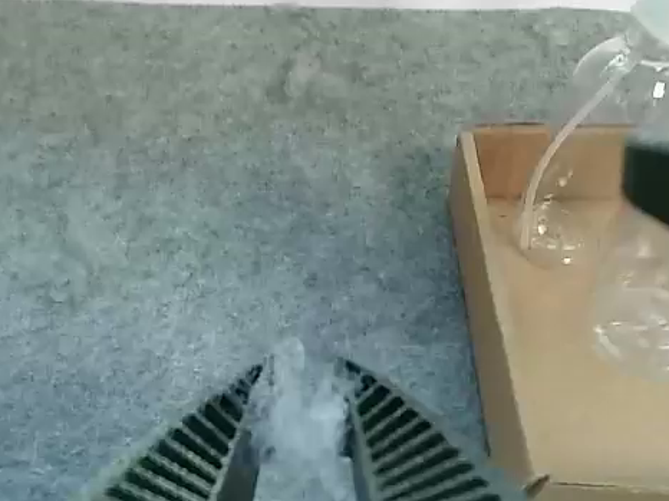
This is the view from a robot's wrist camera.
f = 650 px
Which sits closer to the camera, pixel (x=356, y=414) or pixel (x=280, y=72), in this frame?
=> pixel (x=356, y=414)
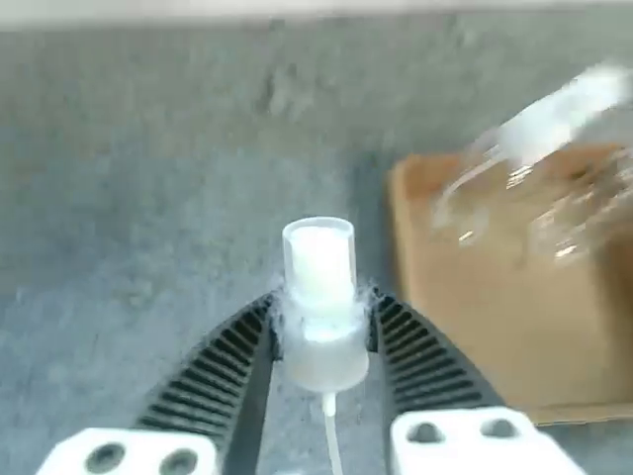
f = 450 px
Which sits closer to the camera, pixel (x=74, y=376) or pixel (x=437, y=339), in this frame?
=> pixel (x=437, y=339)
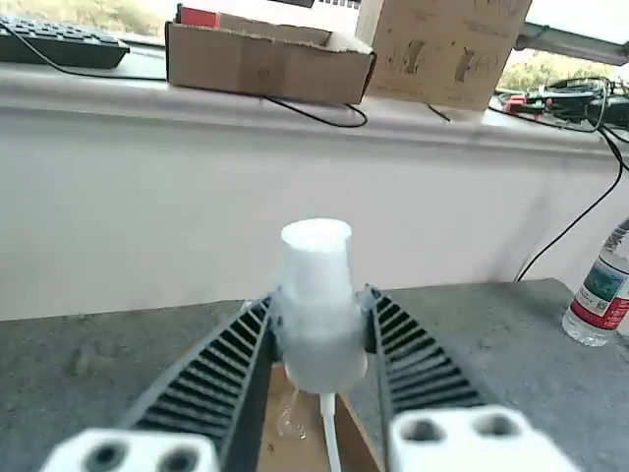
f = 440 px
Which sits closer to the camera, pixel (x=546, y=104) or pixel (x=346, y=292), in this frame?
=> pixel (x=346, y=292)
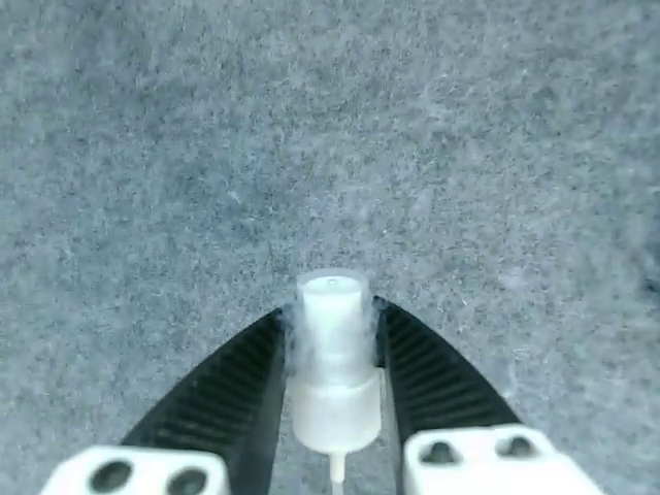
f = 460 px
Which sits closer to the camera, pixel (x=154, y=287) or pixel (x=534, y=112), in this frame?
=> pixel (x=534, y=112)
